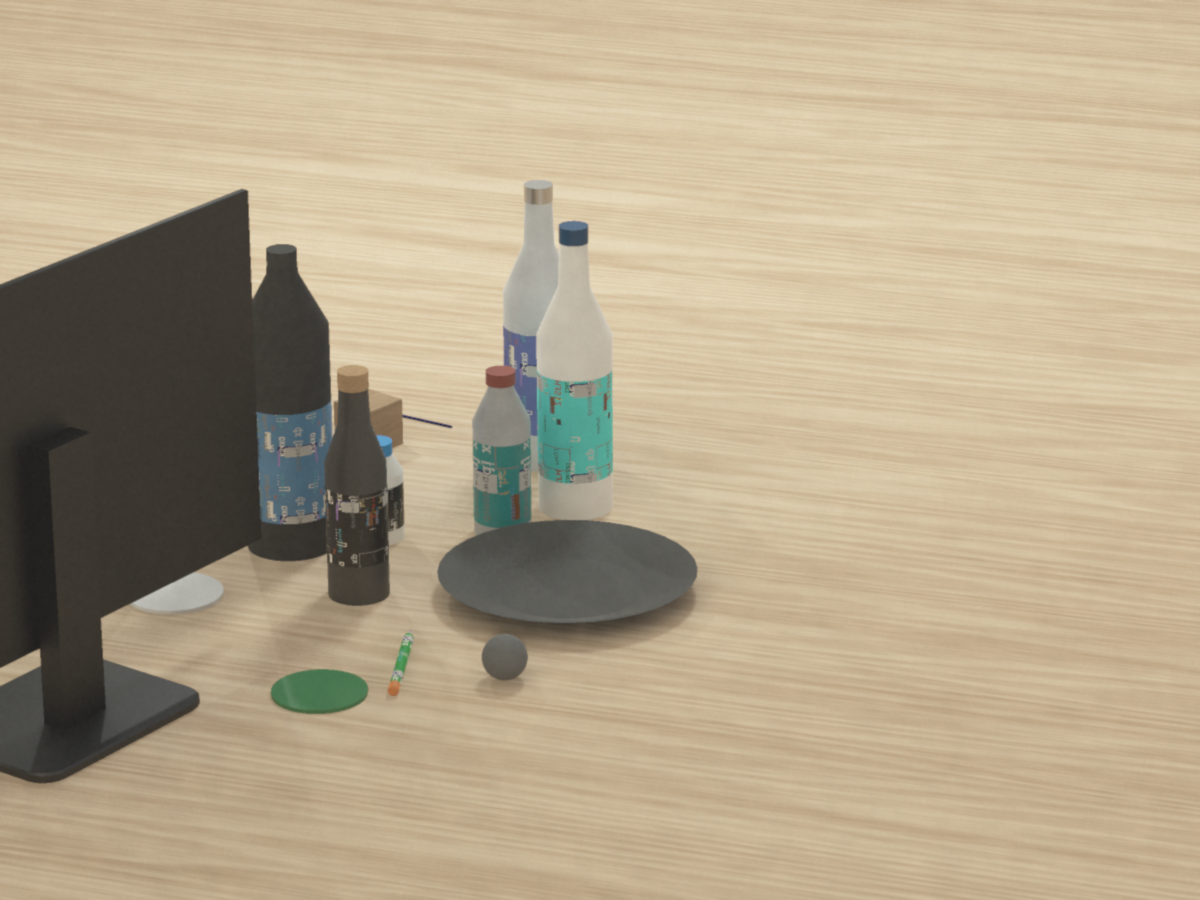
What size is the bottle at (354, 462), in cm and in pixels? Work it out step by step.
True size: about 23.7 cm
Edges: (352, 365), (359, 605)
Size in pixels = sqrt((359 - 352)^2 + (605 - 365)^2) = 240 px
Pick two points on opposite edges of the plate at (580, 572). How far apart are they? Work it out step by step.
True size: about 25.1 cm
Edges: (437, 572), (696, 572)
Size in pixels = 696 - 437 = 259 px
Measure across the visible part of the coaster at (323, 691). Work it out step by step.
True size: about 8.8 cm
Edges: (271, 691), (367, 691)
Size in pixels = 367 - 271 = 96 px
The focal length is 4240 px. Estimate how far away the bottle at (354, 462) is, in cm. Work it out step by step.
Distance = focal length * true size / size in pixels = 4240 * 23.7 / 240 = 418.7 cm
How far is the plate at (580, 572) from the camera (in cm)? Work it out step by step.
Distance = focal length * true size / size in pixels = 4240 * 25.1 / 259 = 410.9 cm
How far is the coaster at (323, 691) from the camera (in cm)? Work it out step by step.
Distance = focal length * true size / size in pixels = 4240 * 8.8 / 96 = 388.7 cm
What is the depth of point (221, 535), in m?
3.977
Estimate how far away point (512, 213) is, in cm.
518.8
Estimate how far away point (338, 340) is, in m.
4.774
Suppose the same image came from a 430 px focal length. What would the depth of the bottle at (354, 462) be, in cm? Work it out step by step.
Distance = focal length * true size / size in pixels = 430 * 23.7 / 240 = 42.5 cm
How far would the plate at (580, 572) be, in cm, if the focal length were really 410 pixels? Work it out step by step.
Distance = focal length * true size / size in pixels = 410 * 25.1 / 259 = 39.7 cm
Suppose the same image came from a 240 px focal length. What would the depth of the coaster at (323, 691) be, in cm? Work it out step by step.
Distance = focal length * true size / size in pixels = 240 * 8.8 / 96 = 22.0 cm
